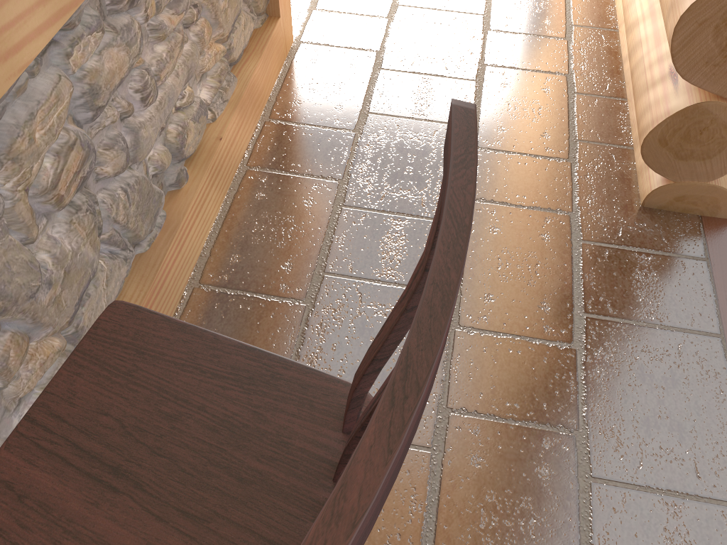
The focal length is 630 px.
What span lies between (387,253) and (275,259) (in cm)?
37

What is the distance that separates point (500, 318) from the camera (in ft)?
6.31

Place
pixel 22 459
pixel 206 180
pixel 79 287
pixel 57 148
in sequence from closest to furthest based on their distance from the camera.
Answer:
1. pixel 22 459
2. pixel 57 148
3. pixel 79 287
4. pixel 206 180

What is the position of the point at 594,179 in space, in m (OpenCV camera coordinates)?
(0.84, -0.34, 2.30)

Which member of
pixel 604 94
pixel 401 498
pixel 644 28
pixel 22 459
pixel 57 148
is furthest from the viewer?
pixel 604 94

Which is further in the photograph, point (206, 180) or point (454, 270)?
point (206, 180)

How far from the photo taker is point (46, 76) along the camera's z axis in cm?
125

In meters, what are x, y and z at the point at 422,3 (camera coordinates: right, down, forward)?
(0.28, -1.29, 3.01)

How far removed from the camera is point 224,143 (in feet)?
6.95

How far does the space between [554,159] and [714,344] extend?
0.87 m

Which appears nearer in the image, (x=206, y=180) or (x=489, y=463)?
(x=489, y=463)

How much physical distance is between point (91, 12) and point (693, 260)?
1.90 meters

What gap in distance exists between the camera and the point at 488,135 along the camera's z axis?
2437mm

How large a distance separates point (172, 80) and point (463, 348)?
3.72 feet

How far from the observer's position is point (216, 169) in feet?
6.84

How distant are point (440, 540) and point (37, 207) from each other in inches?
46.7

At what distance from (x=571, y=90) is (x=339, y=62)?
98 centimetres

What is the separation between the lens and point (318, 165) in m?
2.32

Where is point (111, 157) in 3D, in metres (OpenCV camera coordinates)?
(-0.61, -0.28, 1.51)

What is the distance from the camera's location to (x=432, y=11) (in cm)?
297

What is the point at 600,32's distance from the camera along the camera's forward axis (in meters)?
2.89

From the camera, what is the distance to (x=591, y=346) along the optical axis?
1.87m

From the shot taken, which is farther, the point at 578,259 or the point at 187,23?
the point at 578,259
